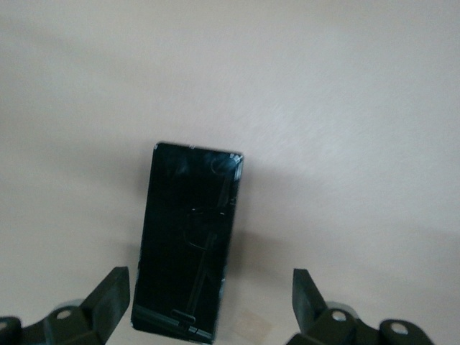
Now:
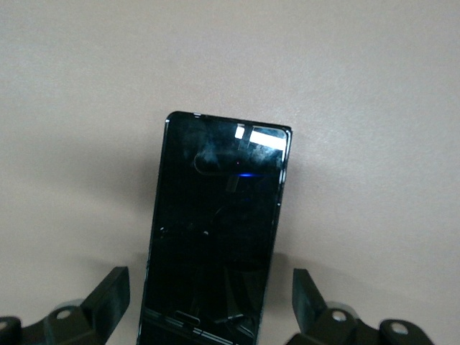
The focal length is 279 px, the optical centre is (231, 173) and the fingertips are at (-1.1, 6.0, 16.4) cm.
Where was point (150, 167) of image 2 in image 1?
[143, 167]
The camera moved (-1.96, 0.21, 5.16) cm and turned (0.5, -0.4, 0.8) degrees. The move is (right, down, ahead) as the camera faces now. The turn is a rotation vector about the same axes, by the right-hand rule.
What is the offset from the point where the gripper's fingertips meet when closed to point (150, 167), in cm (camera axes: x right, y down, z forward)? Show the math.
Same point in image 1: (143, 167)
Lens distortion: small
Without the rotation = (143, 167) rotated by (-0.5, 0.4, -0.8) degrees = (145, 171)
Disparity in x = 145 − 150 = -5 px, too small to triangulate
Estimated depth ≈ 16.9 cm
Right of the camera = (x − centre x) × depth / focal length = (150 − 231) × 16.9 / 279 = -4.9 cm
Down from the camera = (y − centre y) × depth / focal length = (167 − 173) × 16.9 / 279 = -0.4 cm
From the fingertips = (right, down, depth) − fingertips = (-4.9, -0.4, 16.9) − (-1.1, 6.0, 16.4) = (-3.8, -6.4, 0.5) cm
Between the fingers? no
